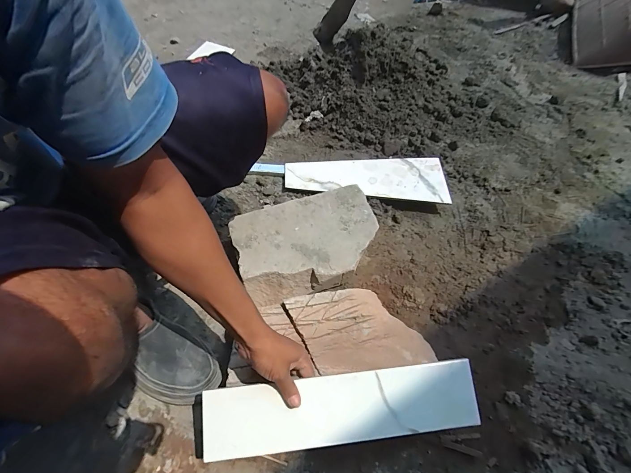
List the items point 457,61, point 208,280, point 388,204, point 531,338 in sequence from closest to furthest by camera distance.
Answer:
1. point 208,280
2. point 531,338
3. point 388,204
4. point 457,61

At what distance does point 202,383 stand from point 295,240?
0.295m

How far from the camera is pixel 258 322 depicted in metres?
0.398

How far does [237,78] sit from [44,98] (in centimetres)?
24.9

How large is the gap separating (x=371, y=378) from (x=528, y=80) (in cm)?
117.9

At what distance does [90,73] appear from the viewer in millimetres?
207

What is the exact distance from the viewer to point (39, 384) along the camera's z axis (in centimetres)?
16.5

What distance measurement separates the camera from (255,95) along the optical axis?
0.400 metres

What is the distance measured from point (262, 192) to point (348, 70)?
1.419 ft

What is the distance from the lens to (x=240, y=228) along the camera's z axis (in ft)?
1.988

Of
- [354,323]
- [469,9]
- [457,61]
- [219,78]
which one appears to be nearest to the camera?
[219,78]

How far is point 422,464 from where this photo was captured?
483 millimetres

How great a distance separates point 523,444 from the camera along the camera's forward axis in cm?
49.9

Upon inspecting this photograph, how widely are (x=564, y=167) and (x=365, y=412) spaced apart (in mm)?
847

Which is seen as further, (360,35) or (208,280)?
(360,35)

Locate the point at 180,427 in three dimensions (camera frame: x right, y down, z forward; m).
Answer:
(-0.223, 0.316, 0.491)

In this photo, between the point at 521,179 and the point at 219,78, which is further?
the point at 521,179

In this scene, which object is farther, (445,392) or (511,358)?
(511,358)

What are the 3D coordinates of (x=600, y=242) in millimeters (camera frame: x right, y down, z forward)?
(665, 15, 692)

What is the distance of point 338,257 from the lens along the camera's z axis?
575mm

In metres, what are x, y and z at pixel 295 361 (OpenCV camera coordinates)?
(-0.029, 0.177, 0.421)

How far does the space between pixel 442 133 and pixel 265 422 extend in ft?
2.789

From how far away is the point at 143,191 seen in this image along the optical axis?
314mm
